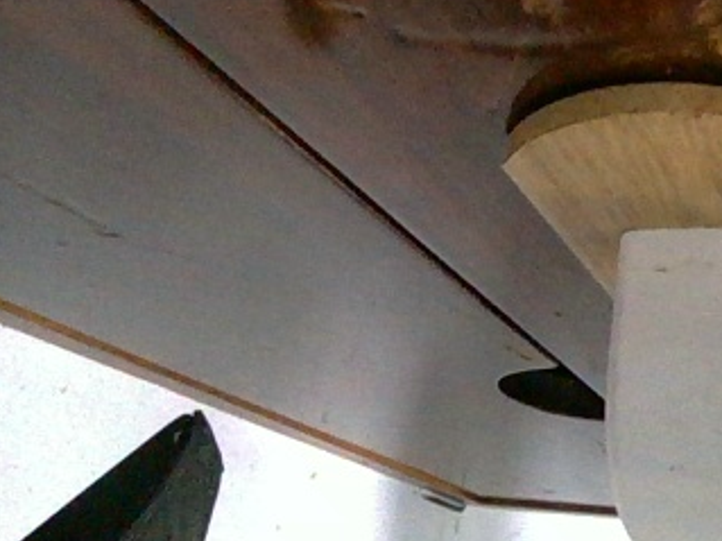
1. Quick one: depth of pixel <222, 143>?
It's about 3.7in away.
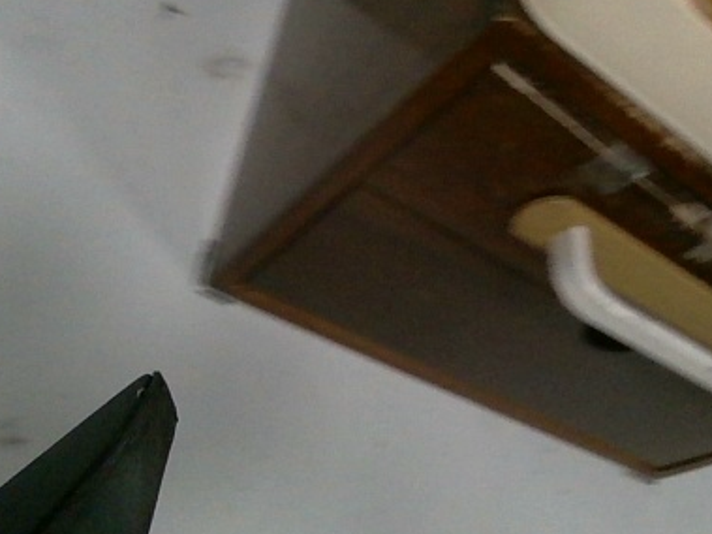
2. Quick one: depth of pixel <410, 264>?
It's about 12.8in away.
